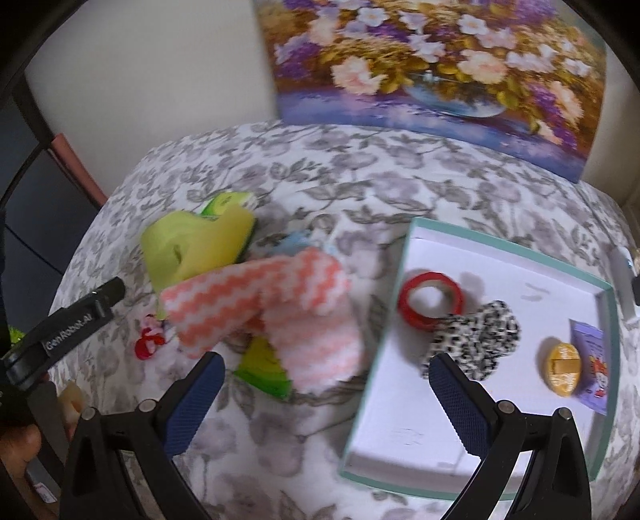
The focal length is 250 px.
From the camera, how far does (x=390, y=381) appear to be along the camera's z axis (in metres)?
0.185

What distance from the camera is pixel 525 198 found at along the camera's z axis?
244 mm

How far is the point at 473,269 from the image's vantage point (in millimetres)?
214

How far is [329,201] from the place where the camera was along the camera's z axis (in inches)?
11.14

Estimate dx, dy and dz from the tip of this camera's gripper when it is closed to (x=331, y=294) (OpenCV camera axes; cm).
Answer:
(0.4, -2.8, 4.4)

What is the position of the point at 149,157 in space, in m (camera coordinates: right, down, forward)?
(-0.506, -0.360, 0.510)

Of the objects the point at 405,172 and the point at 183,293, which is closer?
the point at 183,293

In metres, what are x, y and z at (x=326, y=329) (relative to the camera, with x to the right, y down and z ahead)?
(0.002, 0.037, 0.187)

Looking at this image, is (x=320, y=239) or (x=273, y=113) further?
(x=273, y=113)

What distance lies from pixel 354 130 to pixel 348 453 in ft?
1.443

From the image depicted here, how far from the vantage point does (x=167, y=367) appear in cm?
22.1

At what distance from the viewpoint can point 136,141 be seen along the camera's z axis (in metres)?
0.575

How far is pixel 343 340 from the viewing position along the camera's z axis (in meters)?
0.190

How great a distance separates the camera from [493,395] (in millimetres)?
159

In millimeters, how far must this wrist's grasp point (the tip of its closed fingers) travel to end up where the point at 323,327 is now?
57

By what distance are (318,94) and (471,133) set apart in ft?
0.884

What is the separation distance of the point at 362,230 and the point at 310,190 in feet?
0.278

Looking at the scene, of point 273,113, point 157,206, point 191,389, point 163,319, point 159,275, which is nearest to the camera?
point 191,389

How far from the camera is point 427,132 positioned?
33.0cm

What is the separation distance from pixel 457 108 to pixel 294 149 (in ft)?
0.916

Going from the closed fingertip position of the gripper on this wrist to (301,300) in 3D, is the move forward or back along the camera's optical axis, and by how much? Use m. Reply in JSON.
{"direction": "forward", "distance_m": 0.037}

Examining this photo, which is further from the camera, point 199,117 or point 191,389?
point 199,117

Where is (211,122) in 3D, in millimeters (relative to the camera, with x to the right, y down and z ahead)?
(-291, -409, 485)

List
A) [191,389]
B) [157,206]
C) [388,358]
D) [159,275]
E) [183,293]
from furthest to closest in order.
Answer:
1. [157,206]
2. [159,275]
3. [388,358]
4. [183,293]
5. [191,389]

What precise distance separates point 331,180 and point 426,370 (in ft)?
0.837

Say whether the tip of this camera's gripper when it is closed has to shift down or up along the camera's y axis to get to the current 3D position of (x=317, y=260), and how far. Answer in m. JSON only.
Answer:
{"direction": "up", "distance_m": 0.052}
